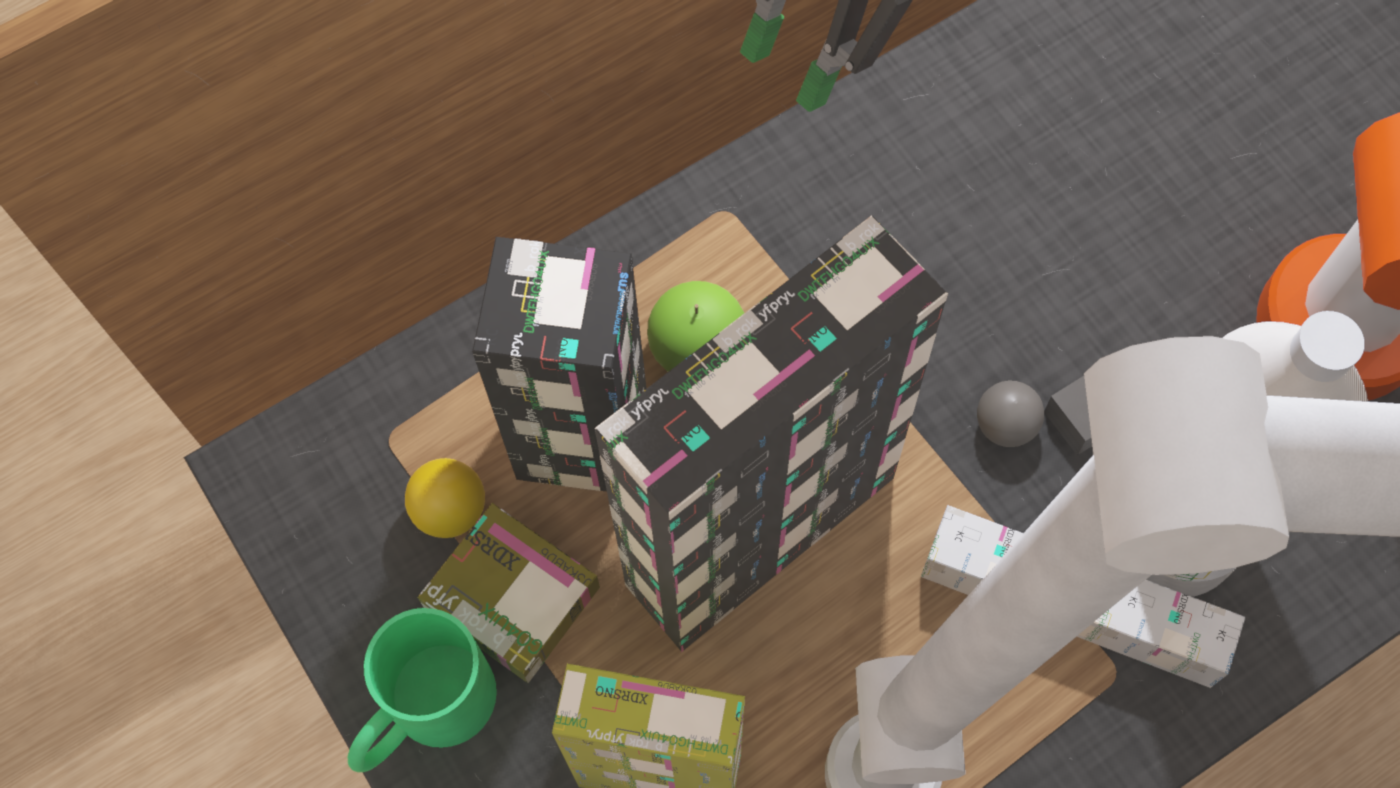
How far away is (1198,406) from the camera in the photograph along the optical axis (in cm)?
49.0

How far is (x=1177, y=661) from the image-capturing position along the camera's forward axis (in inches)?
41.20

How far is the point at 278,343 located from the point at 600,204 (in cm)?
31.1

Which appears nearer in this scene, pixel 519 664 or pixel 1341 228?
pixel 519 664

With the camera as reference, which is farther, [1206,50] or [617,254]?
[1206,50]

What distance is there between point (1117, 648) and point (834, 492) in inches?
8.21

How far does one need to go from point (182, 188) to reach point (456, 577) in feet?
1.086

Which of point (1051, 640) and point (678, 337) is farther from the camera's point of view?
point (678, 337)

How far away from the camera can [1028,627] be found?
634 mm

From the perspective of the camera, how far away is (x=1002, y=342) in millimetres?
1156

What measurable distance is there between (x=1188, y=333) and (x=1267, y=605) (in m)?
0.189

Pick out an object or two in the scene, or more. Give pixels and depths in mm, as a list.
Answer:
- box (558, 354): 920 mm

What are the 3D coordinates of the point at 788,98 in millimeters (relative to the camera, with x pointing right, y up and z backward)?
(81, 269, -1574)

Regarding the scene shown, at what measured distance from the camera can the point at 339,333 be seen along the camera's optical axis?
145.2 cm

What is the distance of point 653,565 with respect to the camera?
949 mm

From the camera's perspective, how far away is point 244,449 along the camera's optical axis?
3.721 feet

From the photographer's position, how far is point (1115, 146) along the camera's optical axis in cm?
120.9

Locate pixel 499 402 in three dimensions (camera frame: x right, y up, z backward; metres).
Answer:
(-0.115, -0.005, -0.990)
